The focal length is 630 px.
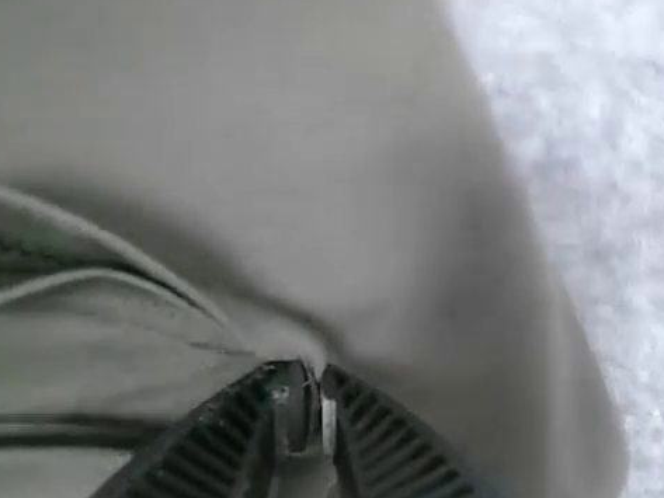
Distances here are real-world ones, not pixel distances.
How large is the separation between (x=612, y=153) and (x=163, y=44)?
111mm

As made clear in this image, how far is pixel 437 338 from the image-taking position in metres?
0.143

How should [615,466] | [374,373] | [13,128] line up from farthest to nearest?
[615,466]
[374,373]
[13,128]

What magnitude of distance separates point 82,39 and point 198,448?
0.252ft

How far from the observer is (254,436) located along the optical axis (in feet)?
0.352

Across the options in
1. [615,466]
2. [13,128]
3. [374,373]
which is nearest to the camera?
[13,128]

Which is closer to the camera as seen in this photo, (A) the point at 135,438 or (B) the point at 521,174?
(A) the point at 135,438

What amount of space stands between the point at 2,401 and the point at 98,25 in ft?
0.241

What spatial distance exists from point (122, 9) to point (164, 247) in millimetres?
45

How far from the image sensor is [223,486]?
0.312ft

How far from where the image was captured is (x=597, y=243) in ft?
0.532

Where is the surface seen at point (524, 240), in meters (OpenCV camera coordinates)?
(0.046, -0.002, 0.149)

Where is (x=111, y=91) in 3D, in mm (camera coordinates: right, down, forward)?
(-41, -30, 123)

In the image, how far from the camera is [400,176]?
13.7 centimetres

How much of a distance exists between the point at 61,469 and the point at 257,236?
60 mm

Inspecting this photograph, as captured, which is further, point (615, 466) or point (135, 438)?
point (615, 466)

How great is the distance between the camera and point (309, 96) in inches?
5.16

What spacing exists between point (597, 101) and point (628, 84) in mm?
10

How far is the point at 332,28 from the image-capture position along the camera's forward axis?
13.0 centimetres

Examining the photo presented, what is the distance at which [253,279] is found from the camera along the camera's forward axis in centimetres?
13.3

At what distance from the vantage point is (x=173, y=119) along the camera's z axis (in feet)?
0.414

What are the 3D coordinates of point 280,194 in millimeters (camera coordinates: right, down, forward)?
(-11, -11, 132)
